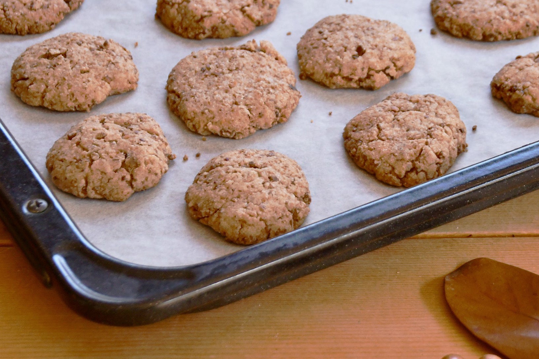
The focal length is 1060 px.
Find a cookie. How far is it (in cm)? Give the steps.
Position in the image: (232, 90)
Edges: (167, 94), (293, 86)
Size in pixels = √((293 - 167)² + (94 - 86)²) = 126 px
True size ≈ 4.9 cm
Distance from the camera = focal length · true size / size in pixels = 1060 · 4.9 / 126 = 41.2 cm
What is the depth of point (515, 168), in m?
0.372
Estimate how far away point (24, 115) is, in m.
0.409
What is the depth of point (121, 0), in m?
0.466
